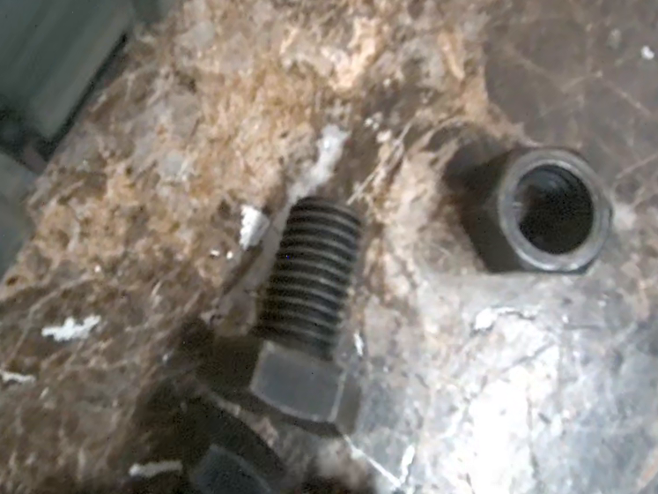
Measured from the camera, the point at [631, 193] is 12.5 cm away.
The real-world distance between the point at [390, 445] and the point at [183, 118] is approximately 6.7 cm.
From where the picture was taken, the point at [151, 120] is about 10.6 cm away.
